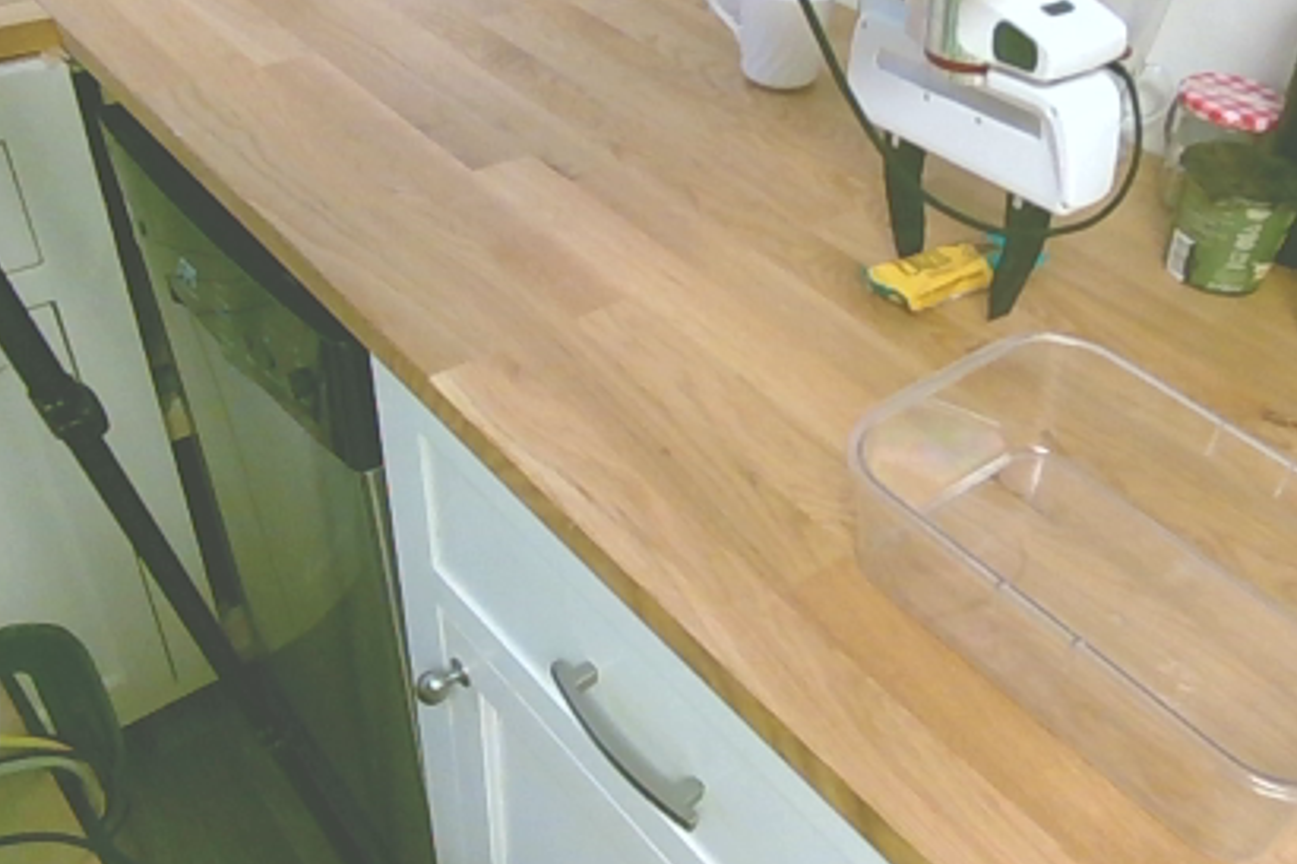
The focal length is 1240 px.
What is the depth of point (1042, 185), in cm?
70.1
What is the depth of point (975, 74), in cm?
70.8
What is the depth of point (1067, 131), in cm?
66.6
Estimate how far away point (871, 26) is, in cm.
77.4
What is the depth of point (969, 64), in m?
0.71
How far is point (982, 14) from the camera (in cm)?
66.8
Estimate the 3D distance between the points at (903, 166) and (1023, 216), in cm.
10.8
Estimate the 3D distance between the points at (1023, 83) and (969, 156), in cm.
7.6
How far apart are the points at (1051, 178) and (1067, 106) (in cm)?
4.6
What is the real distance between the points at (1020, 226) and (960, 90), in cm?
8.8
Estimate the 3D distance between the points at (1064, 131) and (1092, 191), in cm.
4.6
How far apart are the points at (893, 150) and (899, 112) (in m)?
0.04
